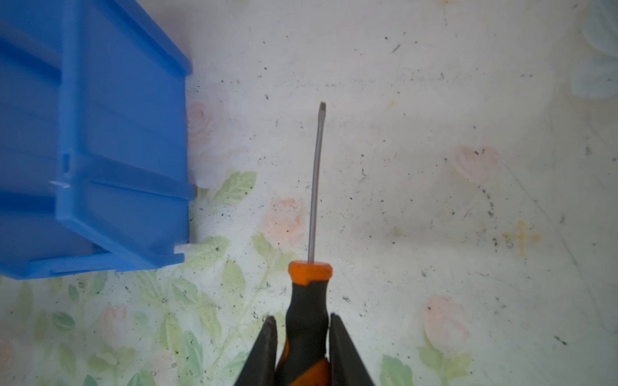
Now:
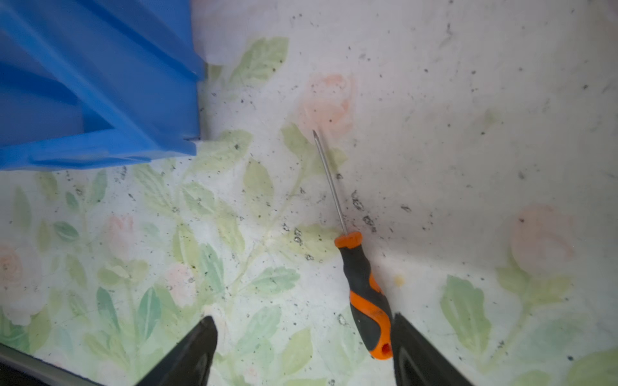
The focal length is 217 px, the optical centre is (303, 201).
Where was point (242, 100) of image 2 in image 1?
[222, 214]
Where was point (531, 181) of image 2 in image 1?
[430, 278]
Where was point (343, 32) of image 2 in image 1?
[294, 170]
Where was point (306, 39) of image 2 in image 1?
[268, 173]
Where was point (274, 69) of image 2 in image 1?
[246, 193]
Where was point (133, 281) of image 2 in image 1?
[120, 368]
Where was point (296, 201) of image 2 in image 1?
[263, 293]
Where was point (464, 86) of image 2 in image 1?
[377, 209]
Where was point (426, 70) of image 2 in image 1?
[351, 198]
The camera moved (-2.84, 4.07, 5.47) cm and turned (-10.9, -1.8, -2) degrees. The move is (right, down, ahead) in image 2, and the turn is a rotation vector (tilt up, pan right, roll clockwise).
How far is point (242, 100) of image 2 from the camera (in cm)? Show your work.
Match in image 1: (222, 214)
Lens distortion: small, but non-square pixels can throw off triangulation
Estimated depth ≈ 17.0 cm
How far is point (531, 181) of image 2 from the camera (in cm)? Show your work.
Match in image 1: (430, 278)
Lens distortion: small
Corrected for the turn = (430, 278) rotated by (10.9, 1.8, 2) degrees = (431, 239)
Disparity in x = 431 - 531 = -100 px
Pixels from centre = 431 - 303 = 128 px
Depth = (focal length × move right - pixels from centre × move ahead) / disparity = (217 × (-2.84) - 128 × 5.47) / (-100) = (-616.28 - 700.16) / (-100) = -1316.44 / (-100) = 13.2 cm
